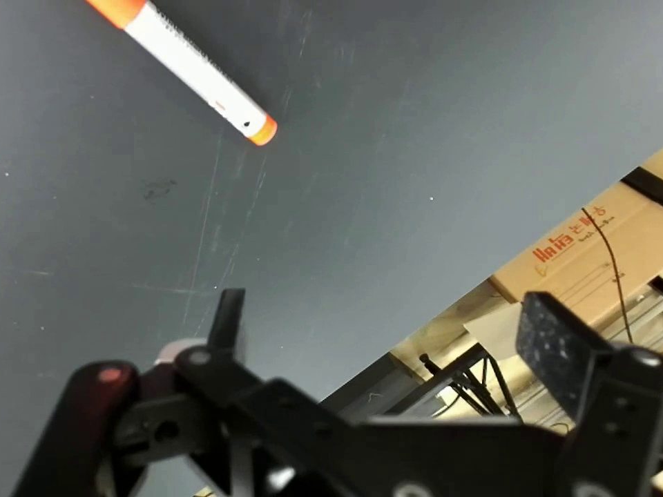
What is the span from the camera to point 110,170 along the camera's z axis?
0.268m

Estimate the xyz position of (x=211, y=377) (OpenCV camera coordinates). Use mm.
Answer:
(-26, 28, 106)

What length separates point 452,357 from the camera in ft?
6.014

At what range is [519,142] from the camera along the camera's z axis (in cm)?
38.0

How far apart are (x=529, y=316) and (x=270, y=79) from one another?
186mm

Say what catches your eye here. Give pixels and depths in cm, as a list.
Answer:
- marker (199, 72): 24.5 cm

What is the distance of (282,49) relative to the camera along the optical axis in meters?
0.267

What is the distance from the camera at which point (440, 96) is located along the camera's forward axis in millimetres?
327

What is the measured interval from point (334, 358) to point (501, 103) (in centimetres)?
24.9

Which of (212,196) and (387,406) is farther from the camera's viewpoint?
(387,406)

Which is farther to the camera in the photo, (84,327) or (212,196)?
(84,327)

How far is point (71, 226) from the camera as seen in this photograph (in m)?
0.278

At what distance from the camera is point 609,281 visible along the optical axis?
1.290 meters

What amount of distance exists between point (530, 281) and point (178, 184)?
4.131ft

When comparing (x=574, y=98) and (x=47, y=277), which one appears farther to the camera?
(x=574, y=98)

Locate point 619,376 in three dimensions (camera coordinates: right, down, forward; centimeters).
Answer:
(5.9, 2.7, 11.0)

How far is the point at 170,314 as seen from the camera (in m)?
0.349

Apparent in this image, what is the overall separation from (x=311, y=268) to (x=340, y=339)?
95 millimetres
